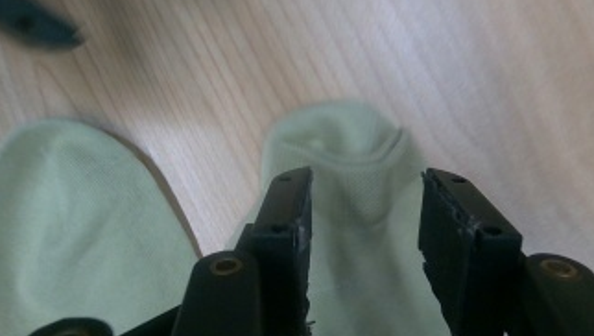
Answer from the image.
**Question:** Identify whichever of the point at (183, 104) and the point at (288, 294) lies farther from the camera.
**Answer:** point at (183, 104)

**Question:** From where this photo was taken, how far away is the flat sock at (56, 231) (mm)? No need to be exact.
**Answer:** 142

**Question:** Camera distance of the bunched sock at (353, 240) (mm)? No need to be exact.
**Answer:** 142

